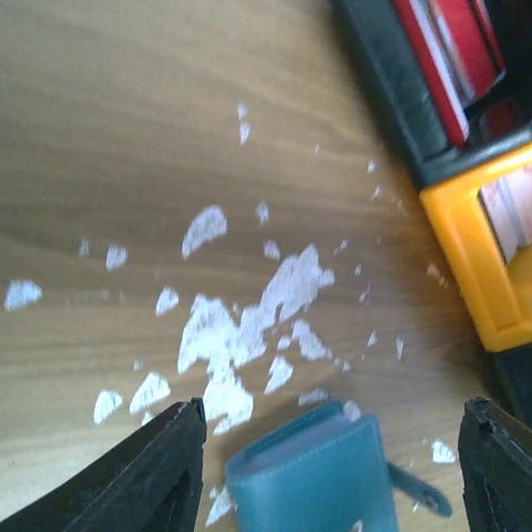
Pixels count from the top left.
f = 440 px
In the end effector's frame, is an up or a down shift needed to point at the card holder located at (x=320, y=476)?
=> down
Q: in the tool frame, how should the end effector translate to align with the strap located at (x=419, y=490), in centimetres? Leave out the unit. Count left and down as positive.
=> -4.9, 13.5
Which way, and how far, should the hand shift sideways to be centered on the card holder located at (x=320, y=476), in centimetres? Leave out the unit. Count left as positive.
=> 0.4
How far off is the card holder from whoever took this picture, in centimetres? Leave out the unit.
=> 19.7
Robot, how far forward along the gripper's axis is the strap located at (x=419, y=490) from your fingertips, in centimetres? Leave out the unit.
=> 8.8
